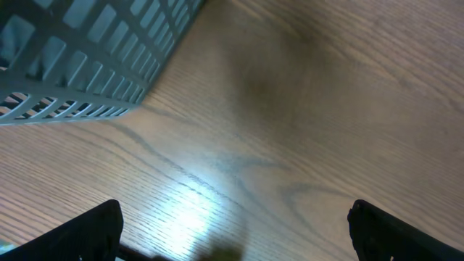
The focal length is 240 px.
Q: Is the basket at (x=88, y=48) sitting left or right of the fingertips?
A) left
B) right
A: A
Q: How much reach is still needed along the approach axis to get level with the basket at (x=88, y=48)?
A) 96 mm
B) 47 mm
A: A
